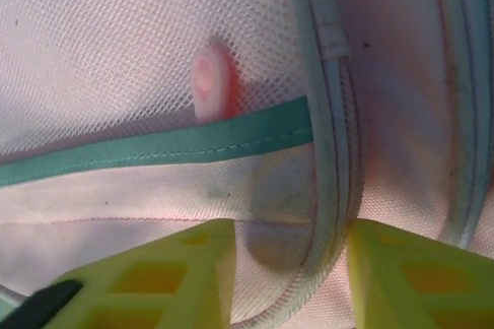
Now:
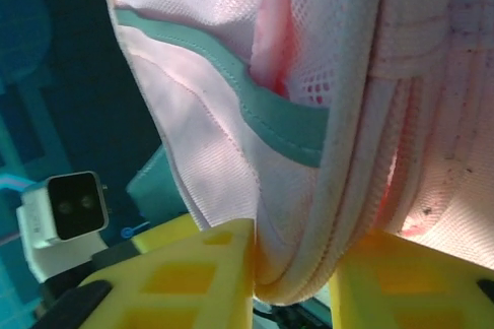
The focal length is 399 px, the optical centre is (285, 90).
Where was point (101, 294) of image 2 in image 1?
on the gripper
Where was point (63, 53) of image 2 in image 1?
out of view
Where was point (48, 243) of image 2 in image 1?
out of view
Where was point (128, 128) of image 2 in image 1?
out of view
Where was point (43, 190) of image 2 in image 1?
out of view
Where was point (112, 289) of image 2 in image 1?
on the gripper
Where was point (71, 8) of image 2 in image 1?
out of view
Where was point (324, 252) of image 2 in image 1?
moved
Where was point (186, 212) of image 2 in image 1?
out of view
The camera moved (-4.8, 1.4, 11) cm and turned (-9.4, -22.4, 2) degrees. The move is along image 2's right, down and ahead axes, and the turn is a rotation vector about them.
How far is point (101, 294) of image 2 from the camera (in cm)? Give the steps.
Same point in image 1: it moves with the camera, so can't triangulate
Depth ≈ 6.0 cm
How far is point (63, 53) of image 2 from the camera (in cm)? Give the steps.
Same point in image 1: out of view, so can't triangulate
Depth ≈ 62.0 cm
